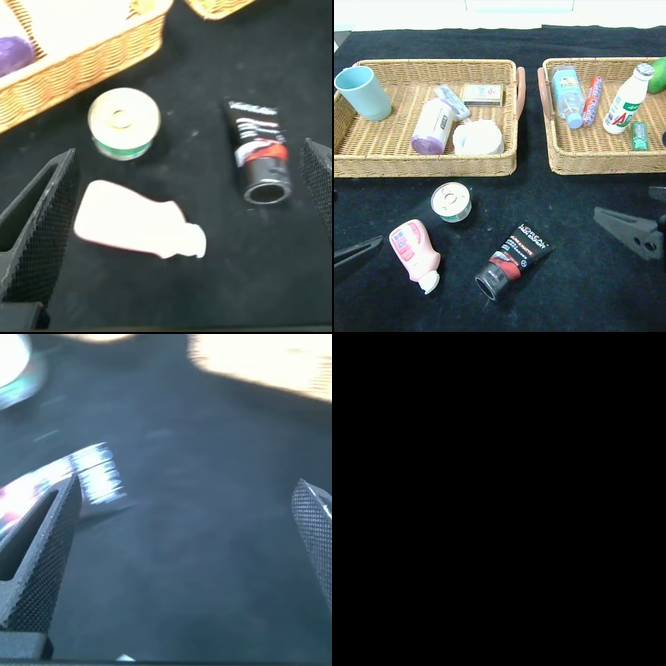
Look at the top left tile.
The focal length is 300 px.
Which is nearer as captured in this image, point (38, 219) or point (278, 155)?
point (38, 219)

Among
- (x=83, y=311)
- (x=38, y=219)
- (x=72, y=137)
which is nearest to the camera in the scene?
(x=38, y=219)

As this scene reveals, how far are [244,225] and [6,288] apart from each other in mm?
265

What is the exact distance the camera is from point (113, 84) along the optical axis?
13.30 inches

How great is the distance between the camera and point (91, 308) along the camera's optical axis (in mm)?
250

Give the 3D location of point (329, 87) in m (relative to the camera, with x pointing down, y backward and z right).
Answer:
(-0.103, -0.392, 0.217)

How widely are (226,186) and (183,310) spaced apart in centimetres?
12.8

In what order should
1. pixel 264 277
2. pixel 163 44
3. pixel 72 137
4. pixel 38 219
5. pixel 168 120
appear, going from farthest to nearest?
1. pixel 163 44
2. pixel 168 120
3. pixel 72 137
4. pixel 264 277
5. pixel 38 219

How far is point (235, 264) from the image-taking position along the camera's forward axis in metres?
0.285

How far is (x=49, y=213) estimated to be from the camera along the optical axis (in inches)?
3.54

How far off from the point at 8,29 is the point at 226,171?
254 millimetres

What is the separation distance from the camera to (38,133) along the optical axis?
0.990 ft

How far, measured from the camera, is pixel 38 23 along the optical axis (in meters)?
0.323

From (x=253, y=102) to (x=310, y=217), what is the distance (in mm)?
148

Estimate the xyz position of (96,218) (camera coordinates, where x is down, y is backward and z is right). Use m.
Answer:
(0.044, -0.249, -0.058)

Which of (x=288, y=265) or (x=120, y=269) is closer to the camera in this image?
(x=120, y=269)

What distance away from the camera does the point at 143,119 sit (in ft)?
0.940

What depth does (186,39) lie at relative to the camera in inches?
14.99

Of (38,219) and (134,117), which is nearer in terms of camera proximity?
(38,219)

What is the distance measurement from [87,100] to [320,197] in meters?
0.278

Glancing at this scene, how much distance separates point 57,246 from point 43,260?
0.43 inches

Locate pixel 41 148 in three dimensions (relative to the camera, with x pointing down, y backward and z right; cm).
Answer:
(-1.7, -29.6, -12.3)

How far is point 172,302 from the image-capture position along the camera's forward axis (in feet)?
0.861
